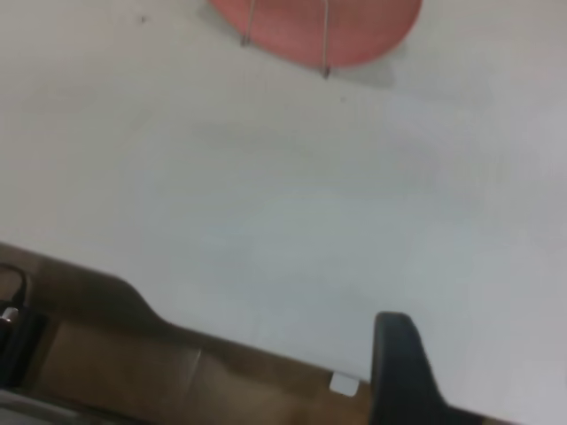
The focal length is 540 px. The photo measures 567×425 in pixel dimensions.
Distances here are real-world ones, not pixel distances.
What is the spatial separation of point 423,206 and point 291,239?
12.0 centimetres

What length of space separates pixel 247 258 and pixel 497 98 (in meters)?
0.280

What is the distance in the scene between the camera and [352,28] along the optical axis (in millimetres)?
498

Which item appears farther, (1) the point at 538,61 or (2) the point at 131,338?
(2) the point at 131,338

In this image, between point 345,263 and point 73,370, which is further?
point 73,370

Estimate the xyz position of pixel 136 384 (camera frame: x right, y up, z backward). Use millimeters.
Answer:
(-333, -394, -1272)

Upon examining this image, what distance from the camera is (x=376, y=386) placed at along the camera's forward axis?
9.5 centimetres

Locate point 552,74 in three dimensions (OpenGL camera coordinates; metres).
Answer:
(0.262, 0.137, -0.522)

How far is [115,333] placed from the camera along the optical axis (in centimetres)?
130.1

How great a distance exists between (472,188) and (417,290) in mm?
109

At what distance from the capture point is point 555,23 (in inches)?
21.29

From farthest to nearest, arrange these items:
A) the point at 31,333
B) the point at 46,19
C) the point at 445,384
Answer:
the point at 31,333
the point at 46,19
the point at 445,384

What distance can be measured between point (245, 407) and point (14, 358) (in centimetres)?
53.1

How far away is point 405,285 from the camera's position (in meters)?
0.452

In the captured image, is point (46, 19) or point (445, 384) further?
point (46, 19)

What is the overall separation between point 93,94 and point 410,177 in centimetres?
29.6

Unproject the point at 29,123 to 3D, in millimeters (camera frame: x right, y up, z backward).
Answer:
(-221, 83, -482)

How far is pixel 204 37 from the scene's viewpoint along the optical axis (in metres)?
0.517

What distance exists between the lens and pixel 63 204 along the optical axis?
0.461 meters

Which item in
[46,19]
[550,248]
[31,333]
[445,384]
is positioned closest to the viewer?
[445,384]

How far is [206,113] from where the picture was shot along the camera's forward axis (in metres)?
0.493

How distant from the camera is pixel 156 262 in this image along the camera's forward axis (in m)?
0.449

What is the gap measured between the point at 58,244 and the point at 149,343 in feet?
2.962
